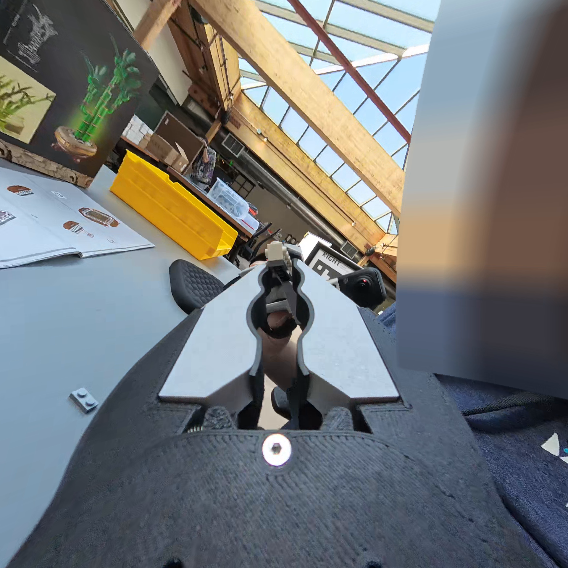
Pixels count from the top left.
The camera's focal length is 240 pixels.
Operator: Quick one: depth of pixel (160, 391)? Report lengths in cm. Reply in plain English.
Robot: Measured from the camera, pixel (160, 391) is 6.6 cm away.
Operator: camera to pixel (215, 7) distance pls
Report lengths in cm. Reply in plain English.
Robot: Looking through the camera, pixel (215, 7) is about 358.2 cm away.
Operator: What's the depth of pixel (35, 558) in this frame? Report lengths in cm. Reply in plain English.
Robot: The camera's distance to pixel (35, 558) comes out to 4.0 cm.
